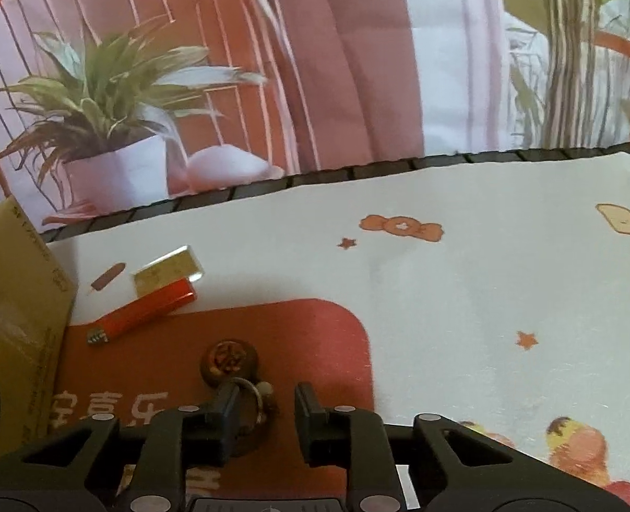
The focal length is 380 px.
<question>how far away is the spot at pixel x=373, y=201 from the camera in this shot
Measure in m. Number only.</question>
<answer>0.311</answer>
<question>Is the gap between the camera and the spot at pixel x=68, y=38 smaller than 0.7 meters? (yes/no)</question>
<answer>yes</answer>
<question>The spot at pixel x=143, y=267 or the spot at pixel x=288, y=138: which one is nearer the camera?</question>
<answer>spot at pixel x=143, y=267</answer>
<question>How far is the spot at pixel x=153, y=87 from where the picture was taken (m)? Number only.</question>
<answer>0.336</answer>
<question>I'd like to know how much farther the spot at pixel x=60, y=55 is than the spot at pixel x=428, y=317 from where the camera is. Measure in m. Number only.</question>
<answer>0.097</answer>
